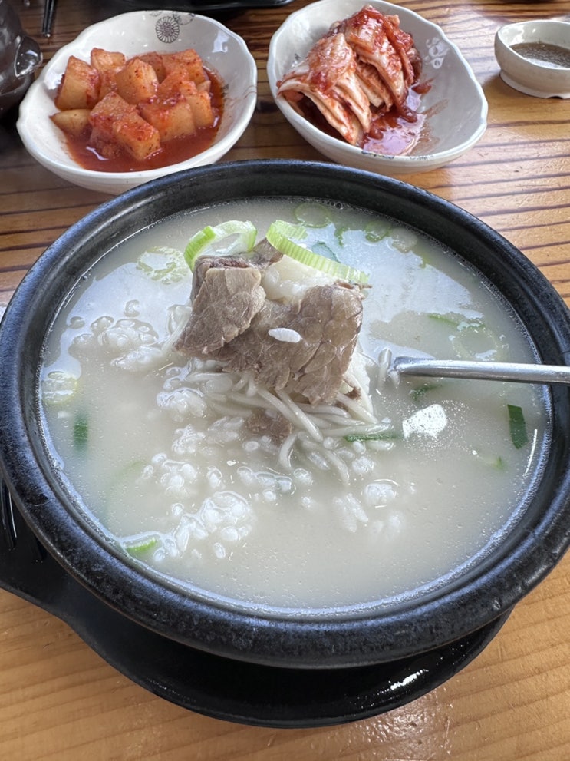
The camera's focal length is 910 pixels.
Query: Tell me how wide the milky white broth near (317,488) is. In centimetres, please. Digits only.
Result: 15.5
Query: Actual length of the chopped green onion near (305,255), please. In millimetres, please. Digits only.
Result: 35
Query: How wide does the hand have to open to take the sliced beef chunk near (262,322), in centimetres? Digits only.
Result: 5.2
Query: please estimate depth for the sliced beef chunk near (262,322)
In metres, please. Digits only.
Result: 0.281
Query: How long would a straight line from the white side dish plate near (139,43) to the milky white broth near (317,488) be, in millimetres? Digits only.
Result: 292
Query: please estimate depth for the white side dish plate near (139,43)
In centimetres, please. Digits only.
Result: 46.4
